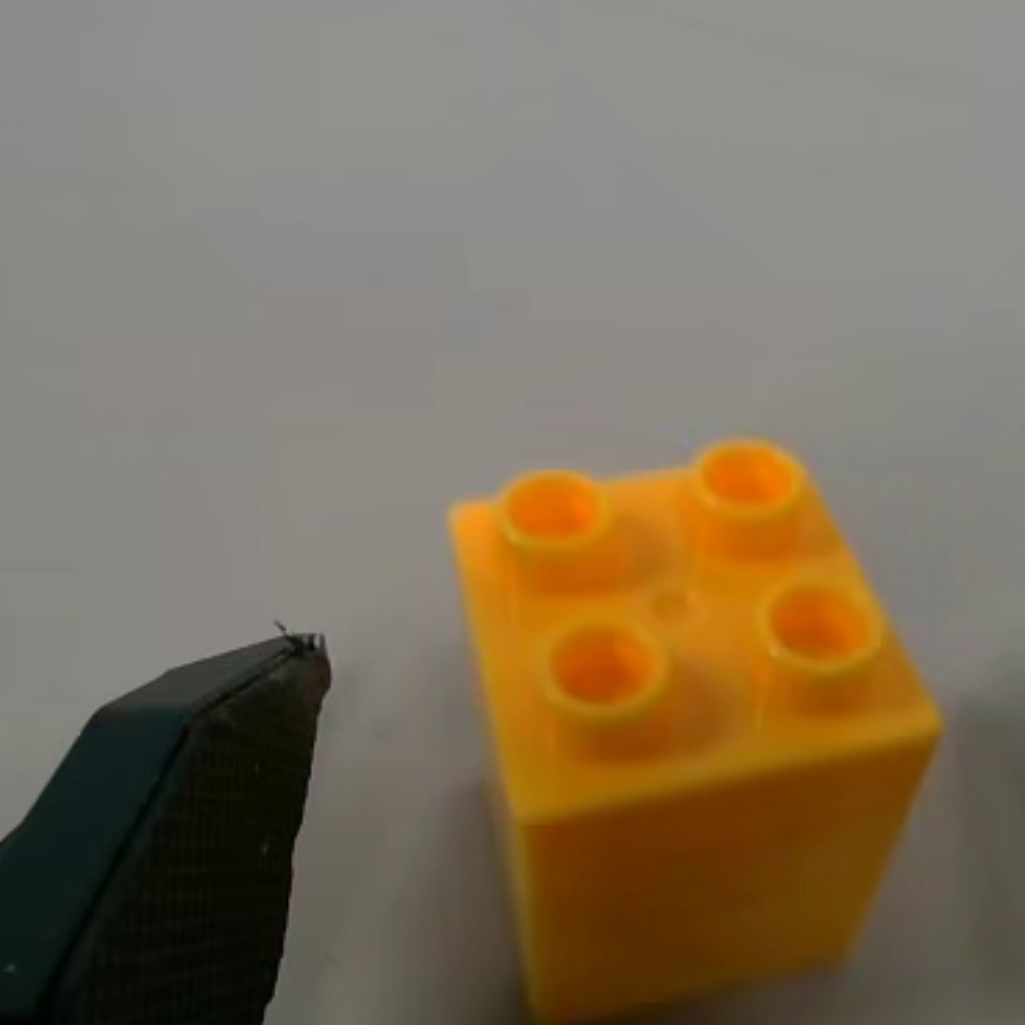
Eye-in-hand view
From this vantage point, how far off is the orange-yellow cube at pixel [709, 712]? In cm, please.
It's roughly 8 cm from the lens.
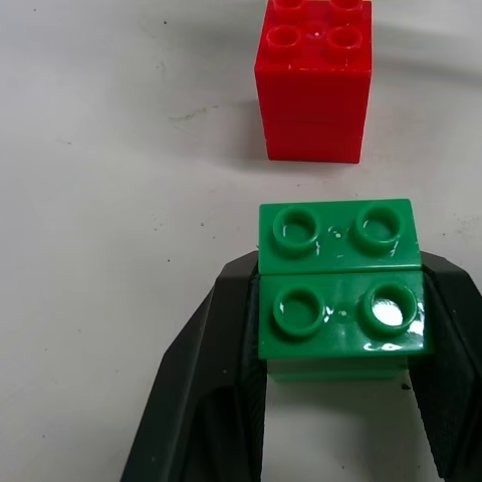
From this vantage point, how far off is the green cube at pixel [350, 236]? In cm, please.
It's roughly 8 cm from the lens.
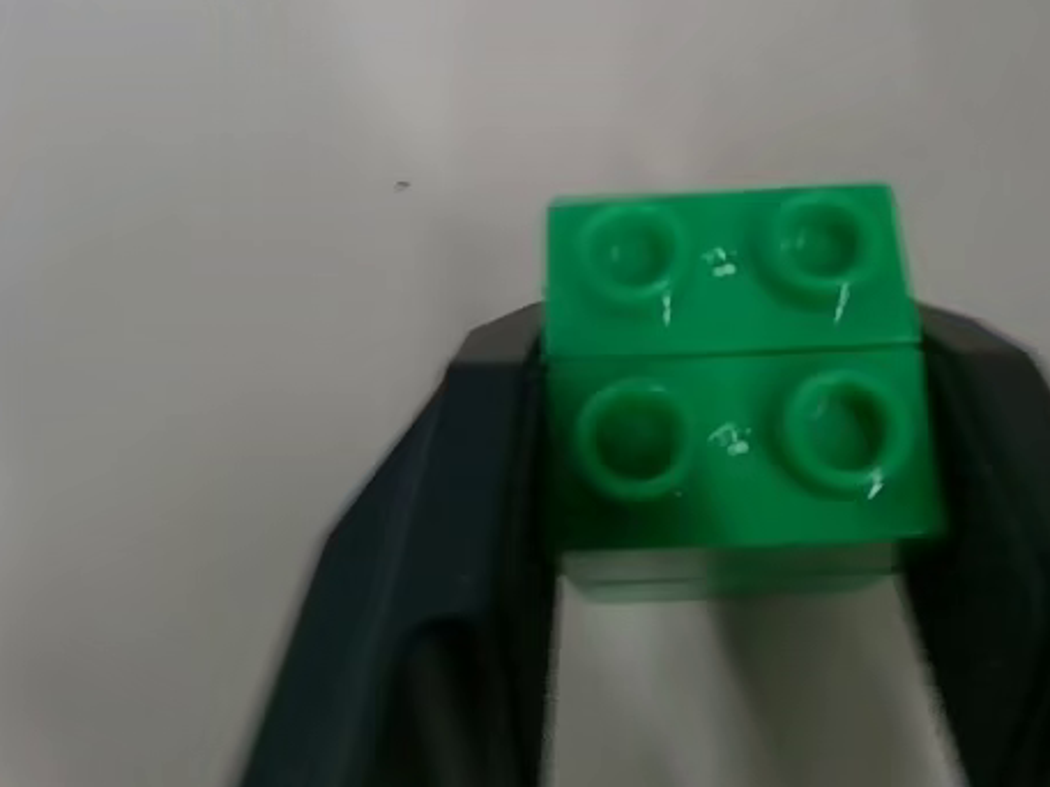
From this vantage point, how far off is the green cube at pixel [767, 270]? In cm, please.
It's roughly 8 cm from the lens.
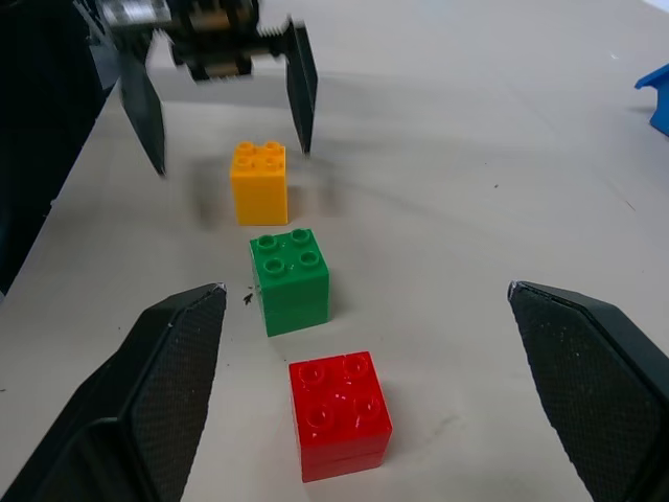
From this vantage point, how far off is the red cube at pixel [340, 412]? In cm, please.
It's roughly 14 cm from the lens.
